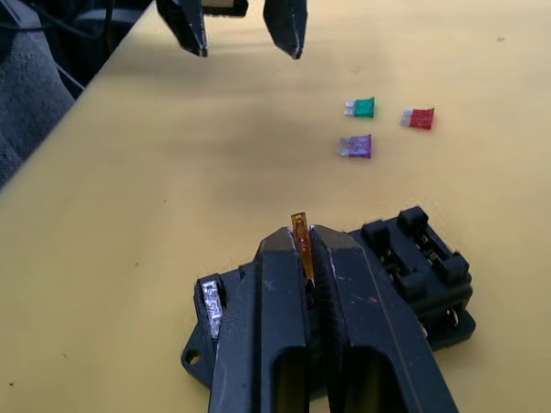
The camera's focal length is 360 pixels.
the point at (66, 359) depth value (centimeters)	13.5
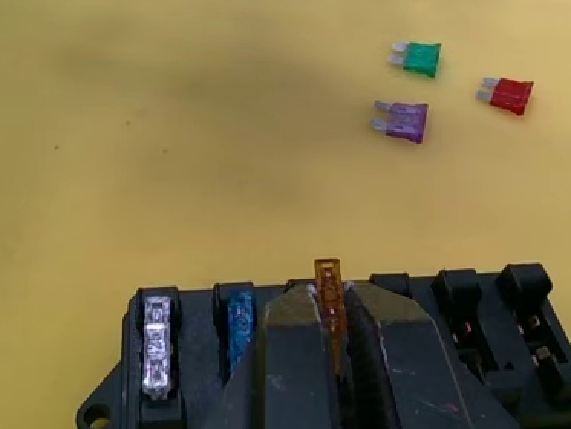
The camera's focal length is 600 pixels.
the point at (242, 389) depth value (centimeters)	6.8
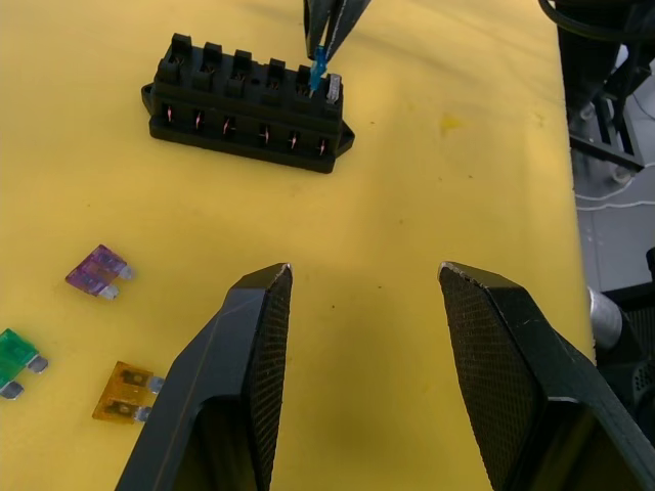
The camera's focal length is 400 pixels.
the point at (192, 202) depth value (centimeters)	18.8
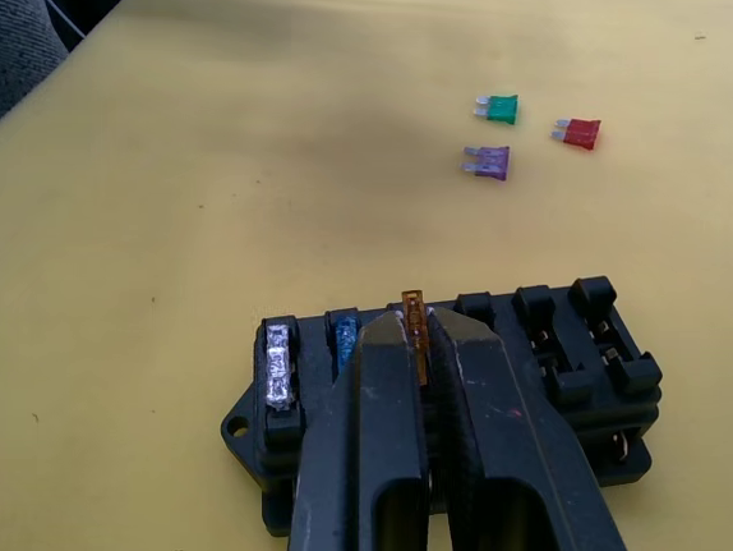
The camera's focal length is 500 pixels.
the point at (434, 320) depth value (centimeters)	10.2
